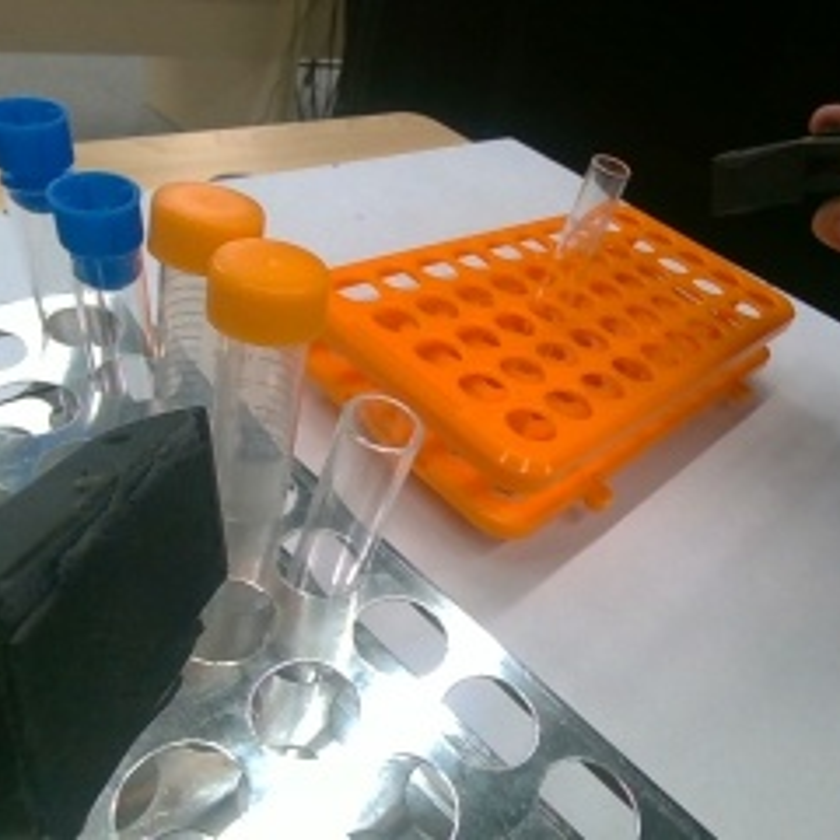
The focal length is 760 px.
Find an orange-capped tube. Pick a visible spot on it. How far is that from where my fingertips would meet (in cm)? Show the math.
Where the fingertips would meet: at (581, 433), depth ≈ 11.2 cm
Orange-capped tube: at (264, 278), depth ≈ 12.9 cm
Forward = object depth − fingertip depth = 12.9 − 11.2 = 1.7 cm
Right of the fingertips ≈ -5.2 cm
Down from the fingertips ≈ -2.6 cm
Total distance = √(forward² + right² + down²) = √(1.7² + (-5.2)² + (-2.6)²) = 6.1 cm
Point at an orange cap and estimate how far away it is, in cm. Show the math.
Pixel: (201, 215)
Edge pixels: (152, 229), (264, 229)
Size in the image = 264 − 152 = 112 px
Physical size ≈ 2.0 cm
Distance from the camera = focal length × physical size / size in the image = 760 × 2.0 / 112 = 13.6 cm
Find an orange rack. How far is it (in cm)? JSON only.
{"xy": [554, 365], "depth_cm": 28.9}
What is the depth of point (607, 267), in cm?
37.3
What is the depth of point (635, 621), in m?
0.267
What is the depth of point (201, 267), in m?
0.143
